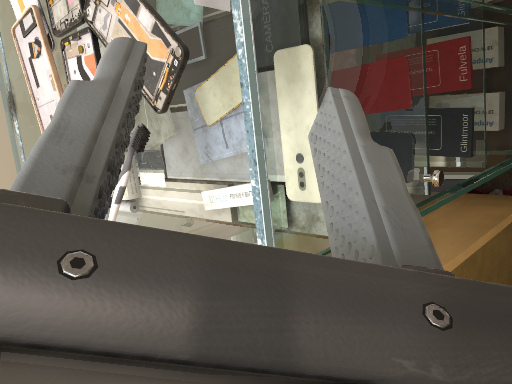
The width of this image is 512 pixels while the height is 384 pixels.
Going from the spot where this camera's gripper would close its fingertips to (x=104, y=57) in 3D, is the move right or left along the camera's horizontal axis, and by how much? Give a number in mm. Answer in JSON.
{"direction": "left", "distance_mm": 33}

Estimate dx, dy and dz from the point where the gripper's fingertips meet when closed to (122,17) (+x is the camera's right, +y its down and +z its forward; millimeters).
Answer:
(-121, -136, 303)

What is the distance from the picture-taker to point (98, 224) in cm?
6.4

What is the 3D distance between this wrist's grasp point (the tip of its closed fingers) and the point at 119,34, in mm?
360

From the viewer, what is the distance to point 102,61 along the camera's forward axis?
0.403 ft

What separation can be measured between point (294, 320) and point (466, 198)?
3.966ft

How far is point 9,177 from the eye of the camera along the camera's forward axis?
1.18 meters

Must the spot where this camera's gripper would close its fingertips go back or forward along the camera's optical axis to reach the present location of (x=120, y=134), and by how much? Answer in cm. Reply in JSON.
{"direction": "back", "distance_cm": 4.2}

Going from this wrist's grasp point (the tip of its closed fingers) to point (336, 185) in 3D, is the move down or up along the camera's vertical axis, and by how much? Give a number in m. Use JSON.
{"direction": "down", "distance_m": 0.030}

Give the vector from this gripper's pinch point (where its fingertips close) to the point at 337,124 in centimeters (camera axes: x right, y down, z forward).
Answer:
(3.0, 1.2, -1.6)

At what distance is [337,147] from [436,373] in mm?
78

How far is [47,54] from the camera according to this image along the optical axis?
22.25 inches

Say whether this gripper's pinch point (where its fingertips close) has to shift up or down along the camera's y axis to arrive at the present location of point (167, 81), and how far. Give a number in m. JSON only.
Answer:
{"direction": "up", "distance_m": 0.068}

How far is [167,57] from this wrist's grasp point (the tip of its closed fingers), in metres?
0.29

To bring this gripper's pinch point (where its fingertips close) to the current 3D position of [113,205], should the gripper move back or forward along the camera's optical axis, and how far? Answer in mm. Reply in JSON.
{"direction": "forward", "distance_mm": 379}

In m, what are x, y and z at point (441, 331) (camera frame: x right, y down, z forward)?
(0.026, 0.020, 0.066)

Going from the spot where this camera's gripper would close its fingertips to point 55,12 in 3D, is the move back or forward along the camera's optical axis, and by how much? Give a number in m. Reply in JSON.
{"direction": "forward", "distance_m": 0.393}

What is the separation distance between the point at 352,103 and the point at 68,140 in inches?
3.29

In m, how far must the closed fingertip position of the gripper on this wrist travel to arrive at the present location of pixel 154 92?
0.31

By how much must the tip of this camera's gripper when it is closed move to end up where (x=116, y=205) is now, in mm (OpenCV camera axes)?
(-150, 47, 379)
